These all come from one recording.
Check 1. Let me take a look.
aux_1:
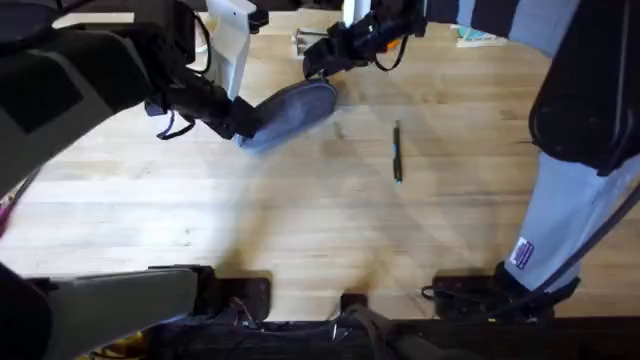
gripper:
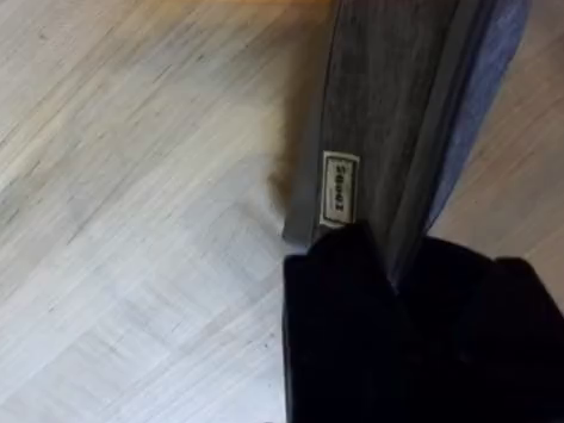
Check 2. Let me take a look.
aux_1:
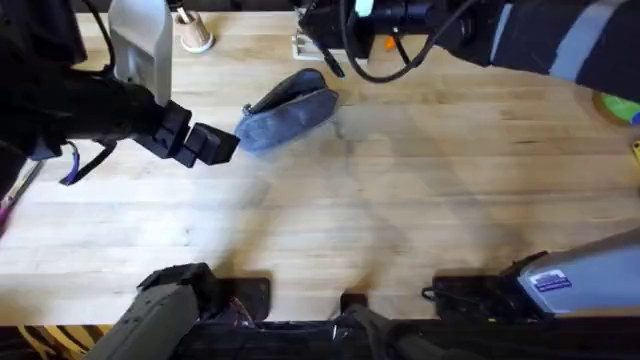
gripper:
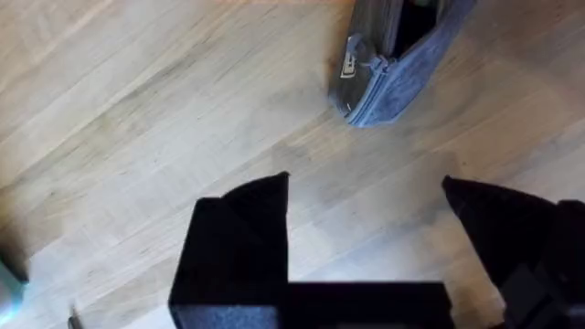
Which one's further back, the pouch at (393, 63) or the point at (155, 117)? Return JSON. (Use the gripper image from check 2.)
{"result": "point at (155, 117)"}
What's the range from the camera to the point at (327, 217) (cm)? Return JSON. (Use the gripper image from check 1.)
{"result_cm": 23.0}
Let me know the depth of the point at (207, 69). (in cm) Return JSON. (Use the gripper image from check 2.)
{"result_cm": 36.4}
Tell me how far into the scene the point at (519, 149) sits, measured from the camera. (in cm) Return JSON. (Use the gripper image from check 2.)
{"result_cm": 33.1}
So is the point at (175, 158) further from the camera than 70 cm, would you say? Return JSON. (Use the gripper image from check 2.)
{"result": false}
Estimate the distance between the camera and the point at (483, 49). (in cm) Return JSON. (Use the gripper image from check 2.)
{"result_cm": 32.5}
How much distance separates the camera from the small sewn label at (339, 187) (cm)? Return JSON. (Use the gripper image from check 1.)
{"result_cm": 22.5}
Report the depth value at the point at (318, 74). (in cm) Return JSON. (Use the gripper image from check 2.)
{"result_cm": 34.9}
